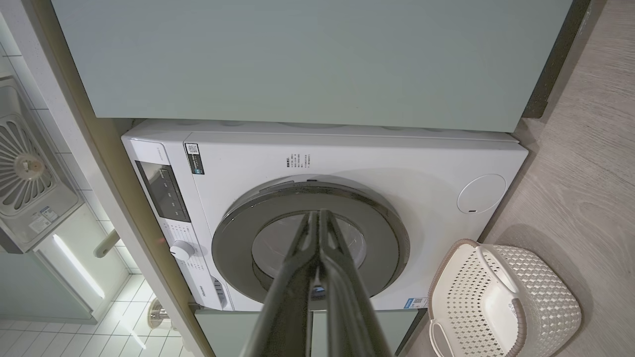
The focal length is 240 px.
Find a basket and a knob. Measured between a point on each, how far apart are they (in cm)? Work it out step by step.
Basket: at (503, 308), depth ≈ 57.2 cm
Knob: at (181, 249), depth ≈ 62.2 cm
Difference across the image ≈ 81.4 cm
Depth difference = 62.2 - 57.2 = 5.0 cm
Total distance = √(difference across the image² + depth difference²) = √(81.4² + 5.0²) = 81.6 cm
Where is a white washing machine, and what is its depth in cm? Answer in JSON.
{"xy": [411, 184], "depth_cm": 52.0}
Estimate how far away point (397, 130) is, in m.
0.483
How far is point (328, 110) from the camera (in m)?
0.431
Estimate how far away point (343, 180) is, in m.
0.503
